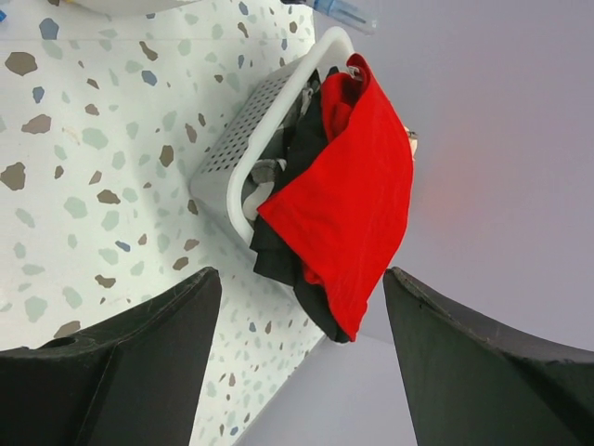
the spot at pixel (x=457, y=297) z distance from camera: 62.2 centimetres
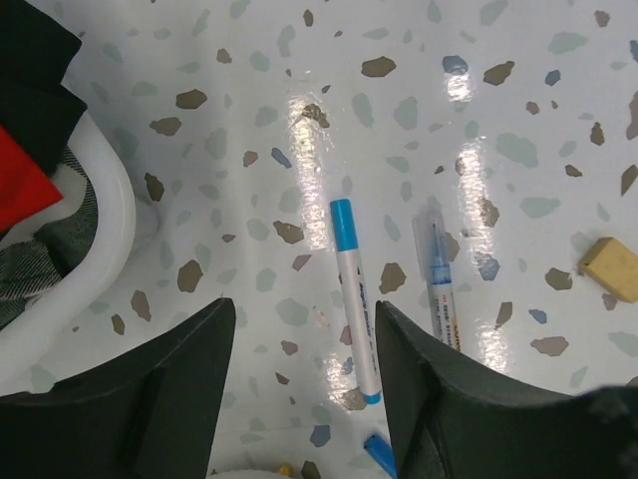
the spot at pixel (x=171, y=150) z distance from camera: 24.8 centimetres
